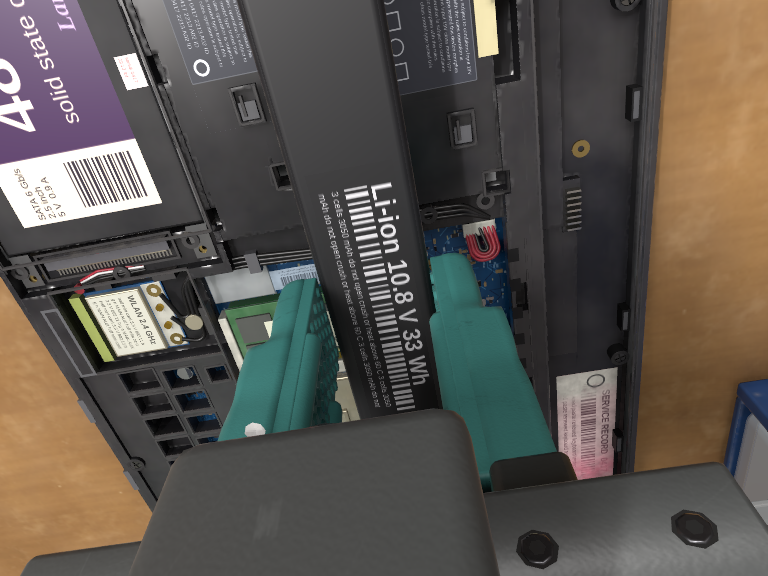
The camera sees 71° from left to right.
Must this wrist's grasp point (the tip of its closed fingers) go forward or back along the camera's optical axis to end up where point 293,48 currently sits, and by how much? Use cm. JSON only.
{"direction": "back", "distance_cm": 4.0}

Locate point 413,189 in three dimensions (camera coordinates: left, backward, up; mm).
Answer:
(-7, -137, 25)

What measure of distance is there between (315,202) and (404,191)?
0.074ft

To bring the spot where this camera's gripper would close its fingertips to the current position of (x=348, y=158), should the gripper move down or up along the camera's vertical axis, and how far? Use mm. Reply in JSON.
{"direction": "up", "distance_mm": 37}

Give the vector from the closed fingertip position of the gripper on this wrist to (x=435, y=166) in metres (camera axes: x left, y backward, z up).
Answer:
(-0.017, -0.012, 0.044)

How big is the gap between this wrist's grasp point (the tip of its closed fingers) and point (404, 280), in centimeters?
1.3

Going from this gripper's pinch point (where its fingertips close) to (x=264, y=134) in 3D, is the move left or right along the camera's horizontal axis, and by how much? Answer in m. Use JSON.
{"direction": "left", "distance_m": 0.036}

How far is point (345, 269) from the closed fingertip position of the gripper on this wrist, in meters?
0.018

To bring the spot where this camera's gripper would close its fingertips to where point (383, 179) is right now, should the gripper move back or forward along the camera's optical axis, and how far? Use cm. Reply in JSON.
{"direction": "back", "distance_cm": 2.4}

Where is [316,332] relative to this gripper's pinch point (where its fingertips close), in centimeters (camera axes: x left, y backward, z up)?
(1.7, 1.8, -0.6)

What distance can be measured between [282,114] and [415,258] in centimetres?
5.0

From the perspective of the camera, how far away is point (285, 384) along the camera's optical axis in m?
0.114

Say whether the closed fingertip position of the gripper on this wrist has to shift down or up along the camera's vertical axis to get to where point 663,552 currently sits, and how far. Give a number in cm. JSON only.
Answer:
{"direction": "down", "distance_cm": 2.4}

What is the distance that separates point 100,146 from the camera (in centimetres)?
16.6

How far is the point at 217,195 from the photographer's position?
17.4 centimetres

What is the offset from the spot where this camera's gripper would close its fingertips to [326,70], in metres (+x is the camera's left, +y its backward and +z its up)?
(0.012, 0.037, 0.054)

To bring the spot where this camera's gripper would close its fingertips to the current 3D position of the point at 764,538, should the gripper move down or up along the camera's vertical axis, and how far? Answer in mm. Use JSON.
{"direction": "down", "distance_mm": 22}

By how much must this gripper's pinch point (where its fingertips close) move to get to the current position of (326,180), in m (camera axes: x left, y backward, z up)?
(0.014, 0.024, 0.032)

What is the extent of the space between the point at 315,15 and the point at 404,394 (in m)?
0.109

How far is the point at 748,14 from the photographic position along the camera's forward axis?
0.568 feet
